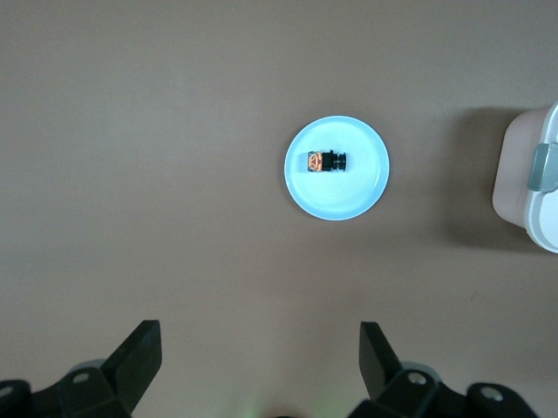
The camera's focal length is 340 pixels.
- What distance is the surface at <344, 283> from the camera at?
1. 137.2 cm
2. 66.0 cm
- 2. 66.0 cm
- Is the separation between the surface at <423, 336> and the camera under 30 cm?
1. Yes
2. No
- 2. No
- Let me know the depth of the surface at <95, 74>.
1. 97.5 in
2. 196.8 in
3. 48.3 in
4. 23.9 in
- 4. 23.9 in
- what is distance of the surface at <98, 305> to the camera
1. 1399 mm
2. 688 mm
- 2. 688 mm
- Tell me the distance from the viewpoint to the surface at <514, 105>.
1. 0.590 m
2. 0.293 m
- 1. 0.590 m
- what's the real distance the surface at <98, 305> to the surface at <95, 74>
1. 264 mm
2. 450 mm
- 2. 450 mm
